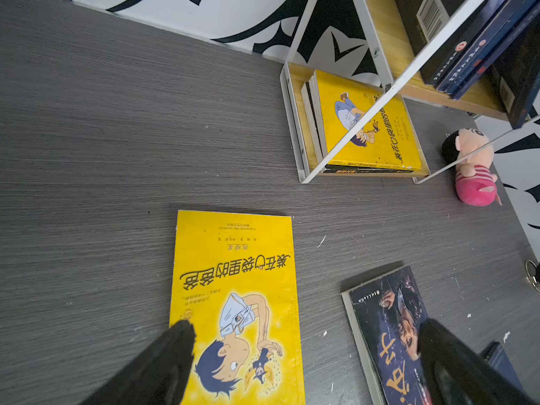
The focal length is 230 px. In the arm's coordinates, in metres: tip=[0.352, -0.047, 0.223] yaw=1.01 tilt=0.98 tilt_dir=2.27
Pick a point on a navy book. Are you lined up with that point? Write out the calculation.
Navy book: pixel (485, 62)
Where the gripper would land, going straight down: (227, 327)
Offset right in the picture ≈ 0.164 m
Offset up in the picture ≈ 0.200 m
Picture right, in the arm's axes = (cos(yaw), sin(yaw)) = (cos(1.01), sin(1.01)) = (0.532, 0.847)
Picture up, in the arm's axes = (-sin(yaw), cos(yaw)) = (-0.847, 0.532)
Move = offset right × picture right + offset up × picture up = 0.164 × (0.532, 0.847) + 0.200 × (-0.847, 0.532) = (-0.082, 0.245) m
Goal = tip + move = (0.352, -0.047) + (-0.082, 0.245) = (0.270, 0.198) m
Distance to move = √((-0.082)² + 0.245²) = 0.258 m
Lined up (within 0.02 m)? 0.258 ≥ 0.02, so no
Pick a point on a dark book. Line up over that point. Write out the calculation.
Dark book: pixel (520, 69)
Where the gripper would land, going straight down: (227, 327)
Offset right in the picture ≈ 0.239 m
Offset up in the picture ≈ 0.230 m
Picture right, in the arm's axes = (cos(yaw), sin(yaw)) = (cos(1.01), sin(1.01)) = (0.532, 0.847)
Picture up, in the arm's axes = (-sin(yaw), cos(yaw)) = (-0.847, 0.532)
Move = offset right × picture right + offset up × picture up = 0.239 × (0.532, 0.847) + 0.230 × (-0.847, 0.532) = (-0.068, 0.325) m
Goal = tip + move = (0.352, -0.047) + (-0.068, 0.325) = (0.284, 0.278) m
Distance to move = √((-0.068)² + 0.325²) = 0.332 m
Lined up to begin with (within 0.02 m)? 0.332 ≥ 0.02, so no
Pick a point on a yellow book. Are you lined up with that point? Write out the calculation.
Yellow book: pixel (383, 146)
Where the gripper would land, going straight down: (227, 327)
Offset right in the picture ≈ 0.218 m
Offset up in the picture ≈ 0.258 m
Picture right, in the arm's axes = (cos(yaw), sin(yaw)) = (cos(1.01), sin(1.01)) = (0.532, 0.847)
Picture up, in the arm's axes = (-sin(yaw), cos(yaw)) = (-0.847, 0.532)
Move = offset right × picture right + offset up × picture up = 0.218 × (0.532, 0.847) + 0.258 × (-0.847, 0.532) = (-0.103, 0.322) m
Goal = tip + move = (0.352, -0.047) + (-0.103, 0.322) = (0.249, 0.275) m
Distance to move = √((-0.103)² + 0.322²) = 0.338 m
Lined up (within 0.02 m)? 0.338 ≥ 0.02, so no
